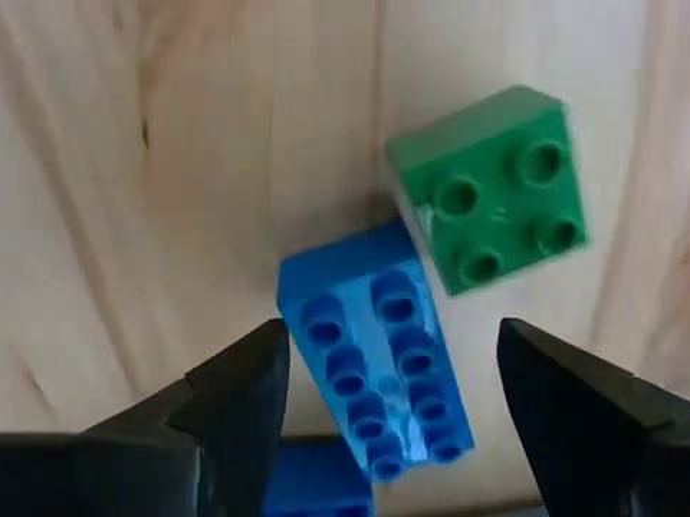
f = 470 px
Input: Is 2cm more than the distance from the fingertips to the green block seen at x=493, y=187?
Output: no
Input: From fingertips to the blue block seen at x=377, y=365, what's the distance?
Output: about 0.3in
